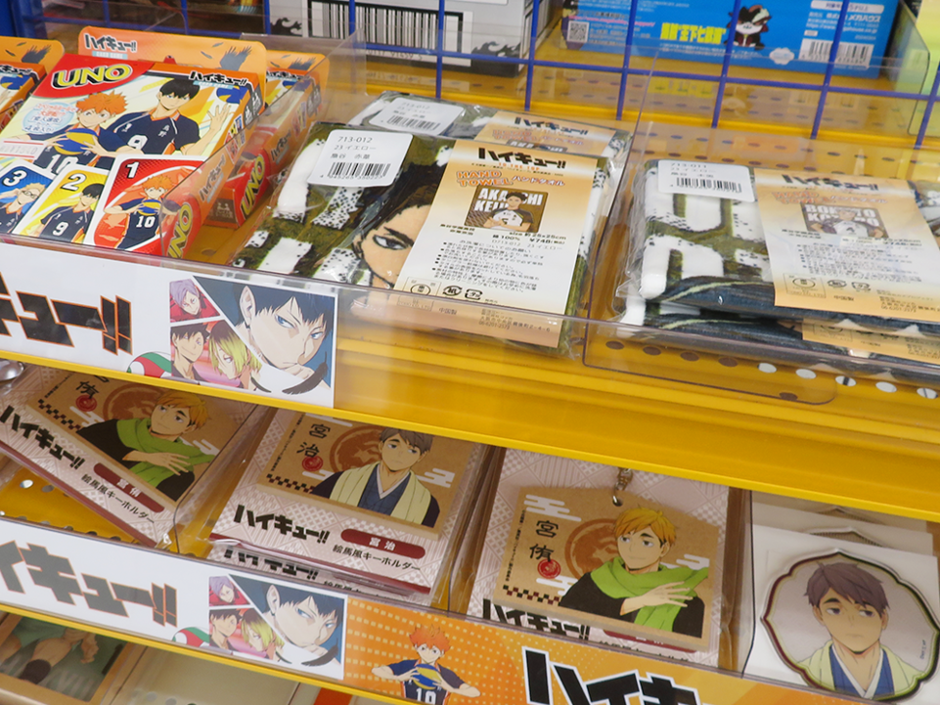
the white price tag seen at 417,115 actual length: 0.043 metres
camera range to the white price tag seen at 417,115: 0.576 metres
